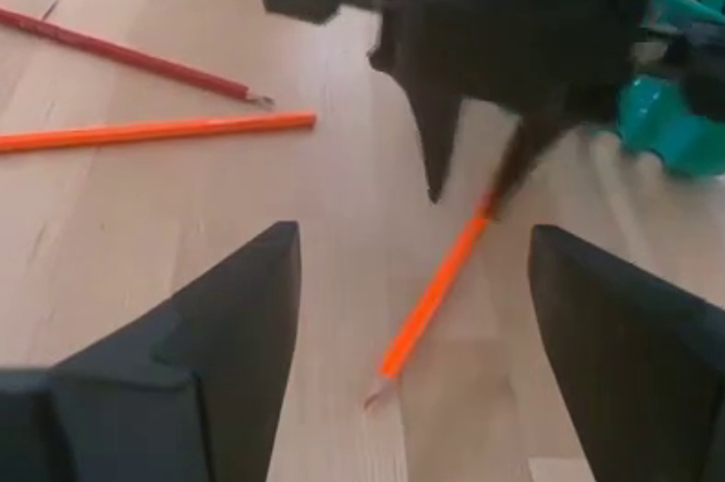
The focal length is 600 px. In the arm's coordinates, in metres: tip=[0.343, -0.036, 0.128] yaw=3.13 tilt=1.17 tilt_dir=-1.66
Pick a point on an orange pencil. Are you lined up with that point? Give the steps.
Orange pencil: pixel (431, 295)
Going straight down, the gripper lands: below the picture
Offset right in the picture: about 0.046 m
Offset up in the picture: about 0.087 m
Picture right, in the arm's axes = (cos(yaw), sin(yaw)) = (cos(3.13), sin(3.13)) = (-1.000, 0.012)
Picture up, in the arm's axes = (-sin(yaw), cos(yaw)) = (-0.012, -1.000)
Move = offset right * picture right + offset up * picture up = 0.046 * (-1.000, 0.012) + 0.087 * (-0.012, -1.000) = (-0.047, -0.086) m
New position = tip + move = (0.343, -0.036) + (-0.047, -0.086) = (0.296, -0.122) m
Length of the move = sqrt((-0.047)^2 + (-0.086)^2) = 0.098 m
Lined up (within 0.02 m)? 0.098 >= 0.02, so no
